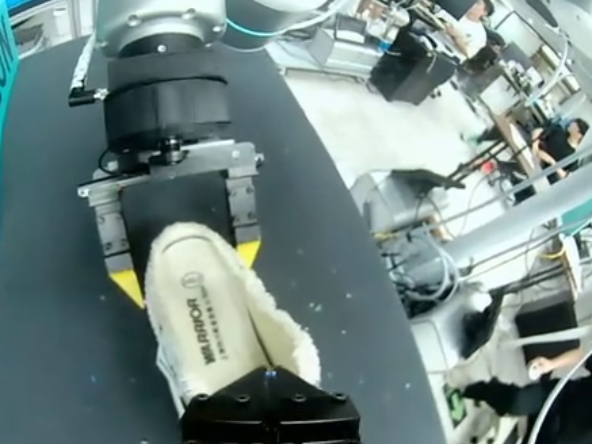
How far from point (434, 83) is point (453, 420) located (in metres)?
2.291

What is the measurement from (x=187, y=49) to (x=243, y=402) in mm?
204

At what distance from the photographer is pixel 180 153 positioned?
0.154m

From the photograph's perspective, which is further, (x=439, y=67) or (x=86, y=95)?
(x=439, y=67)

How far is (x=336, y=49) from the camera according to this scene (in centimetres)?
157.4

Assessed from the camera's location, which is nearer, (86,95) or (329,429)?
(329,429)

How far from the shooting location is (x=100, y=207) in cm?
16.6

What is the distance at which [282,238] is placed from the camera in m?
0.284

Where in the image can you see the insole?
(209, 328)

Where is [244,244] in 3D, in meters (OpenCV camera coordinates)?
(-0.040, 0.017, 0.219)

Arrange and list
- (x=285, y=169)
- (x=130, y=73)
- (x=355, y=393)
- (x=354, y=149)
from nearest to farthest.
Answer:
(x=130, y=73)
(x=355, y=393)
(x=285, y=169)
(x=354, y=149)

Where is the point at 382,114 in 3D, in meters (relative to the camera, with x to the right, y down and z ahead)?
(0.622, -0.781, 1.888)

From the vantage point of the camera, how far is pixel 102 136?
10.06 inches

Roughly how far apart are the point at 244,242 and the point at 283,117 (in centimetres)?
22.2

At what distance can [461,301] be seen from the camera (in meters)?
0.969

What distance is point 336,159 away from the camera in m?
1.444

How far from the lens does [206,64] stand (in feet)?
0.477

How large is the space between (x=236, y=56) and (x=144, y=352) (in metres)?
0.440
